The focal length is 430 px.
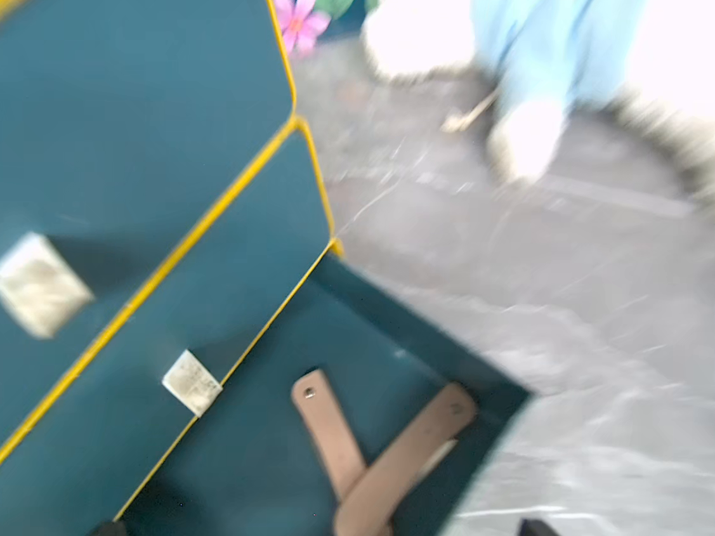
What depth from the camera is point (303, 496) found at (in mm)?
234

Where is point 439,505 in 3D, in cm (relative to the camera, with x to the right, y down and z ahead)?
(4.3, 11.8, 22.0)

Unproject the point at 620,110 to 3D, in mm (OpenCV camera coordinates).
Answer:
(167, -93, 293)

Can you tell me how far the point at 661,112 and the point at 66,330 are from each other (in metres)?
0.323

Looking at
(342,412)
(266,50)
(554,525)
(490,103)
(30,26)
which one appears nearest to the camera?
(30,26)

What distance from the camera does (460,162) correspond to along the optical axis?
1.110ft

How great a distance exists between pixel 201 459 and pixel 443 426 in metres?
0.147

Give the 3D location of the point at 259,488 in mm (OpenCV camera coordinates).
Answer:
(-59, 122, 239)

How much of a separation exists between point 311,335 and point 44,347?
7.11 inches

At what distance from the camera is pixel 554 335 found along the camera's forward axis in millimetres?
265

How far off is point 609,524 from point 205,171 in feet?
0.796

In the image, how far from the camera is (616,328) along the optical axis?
26.2 cm

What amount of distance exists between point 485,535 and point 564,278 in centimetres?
15.5

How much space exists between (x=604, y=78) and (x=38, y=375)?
324 mm

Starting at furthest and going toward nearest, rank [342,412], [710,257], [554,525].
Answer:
[710,257] → [342,412] → [554,525]

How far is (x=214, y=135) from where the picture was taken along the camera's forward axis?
0.128m

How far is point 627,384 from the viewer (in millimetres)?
246

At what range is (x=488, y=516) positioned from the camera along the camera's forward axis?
22.1 cm

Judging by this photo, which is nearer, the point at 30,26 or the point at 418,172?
the point at 30,26

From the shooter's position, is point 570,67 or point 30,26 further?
point 570,67

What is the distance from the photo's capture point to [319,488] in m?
0.236

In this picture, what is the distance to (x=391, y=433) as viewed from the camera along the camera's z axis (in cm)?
24.6

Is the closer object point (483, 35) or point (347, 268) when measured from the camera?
point (347, 268)
